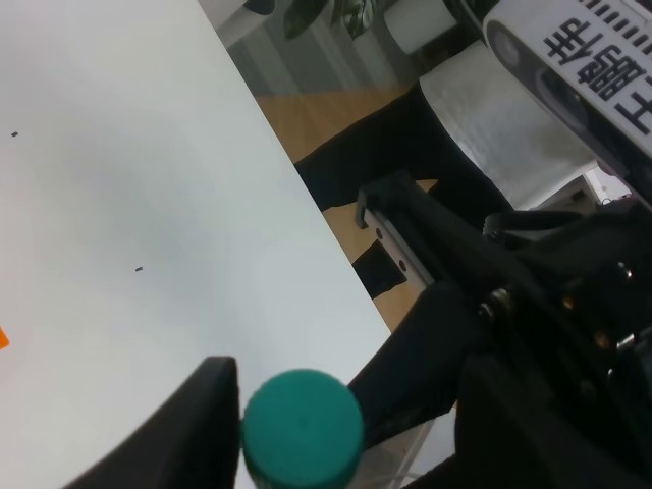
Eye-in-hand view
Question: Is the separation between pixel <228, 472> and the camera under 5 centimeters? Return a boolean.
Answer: False

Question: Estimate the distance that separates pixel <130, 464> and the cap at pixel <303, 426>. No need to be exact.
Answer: Approximately 3 centimeters.

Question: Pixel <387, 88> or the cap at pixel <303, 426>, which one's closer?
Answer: The cap at pixel <303, 426> is in front.

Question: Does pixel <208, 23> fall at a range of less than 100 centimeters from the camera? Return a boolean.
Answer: True

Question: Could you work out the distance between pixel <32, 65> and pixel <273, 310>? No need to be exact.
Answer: 26 centimeters or so.

